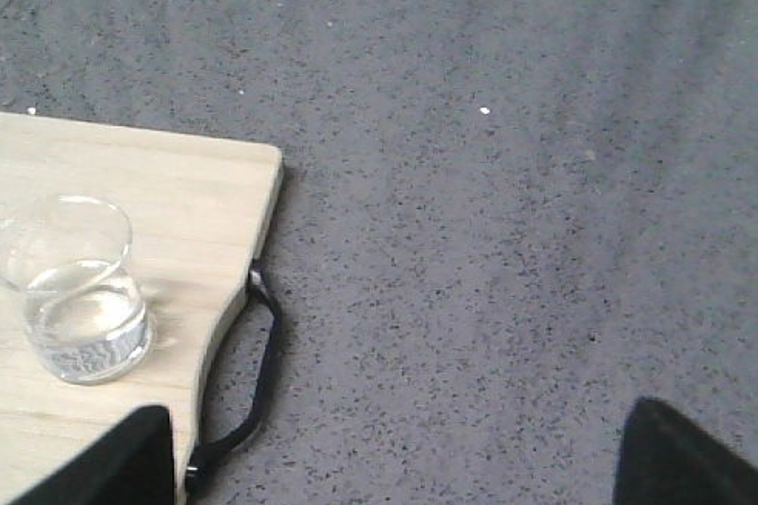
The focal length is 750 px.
the black strap at pixel (207, 458) approach depth from the fingertips: 143 mm
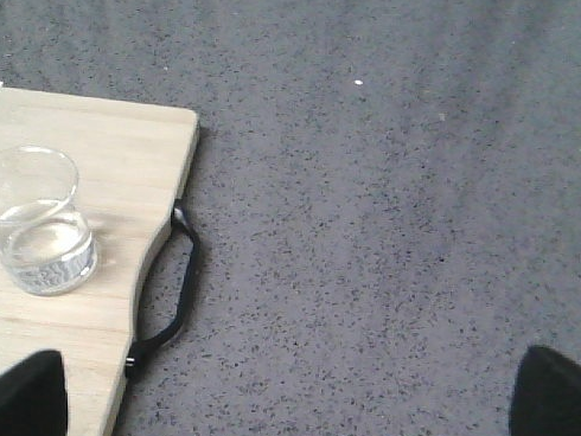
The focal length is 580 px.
the black strap at pixel (142, 350) approach depth from the fingertips: 147 mm
